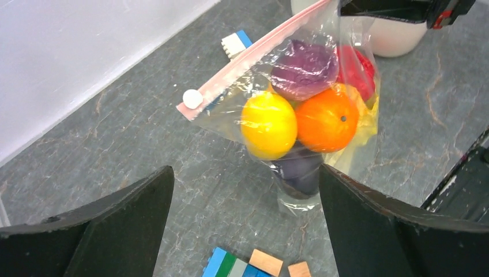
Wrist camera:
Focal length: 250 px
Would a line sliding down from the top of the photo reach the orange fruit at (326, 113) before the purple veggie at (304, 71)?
No.
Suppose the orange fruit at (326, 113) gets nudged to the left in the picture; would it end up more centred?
Yes.
